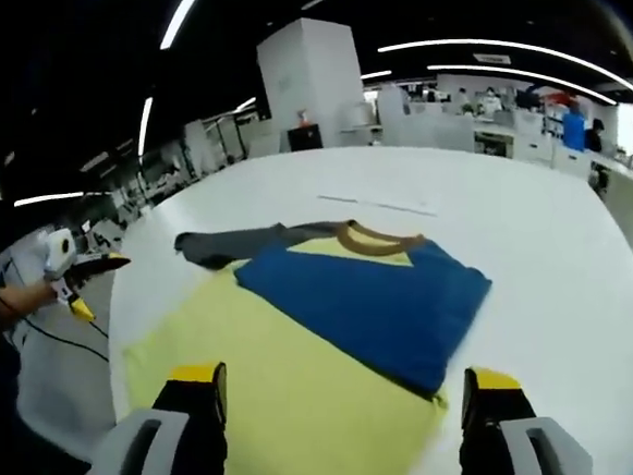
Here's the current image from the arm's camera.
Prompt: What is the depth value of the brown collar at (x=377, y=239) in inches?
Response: approx. 12.8 in

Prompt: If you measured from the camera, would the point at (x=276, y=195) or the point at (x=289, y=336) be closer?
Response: the point at (x=289, y=336)

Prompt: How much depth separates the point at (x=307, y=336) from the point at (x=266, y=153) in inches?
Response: approx. 59.8 in

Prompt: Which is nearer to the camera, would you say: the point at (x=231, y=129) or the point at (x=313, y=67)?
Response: the point at (x=313, y=67)

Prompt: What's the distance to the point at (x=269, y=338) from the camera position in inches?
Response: approx. 8.7 in

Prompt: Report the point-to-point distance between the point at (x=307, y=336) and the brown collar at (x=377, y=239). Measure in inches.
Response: approx. 6.9 in

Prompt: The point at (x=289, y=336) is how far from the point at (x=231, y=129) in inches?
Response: approx. 244.5 in

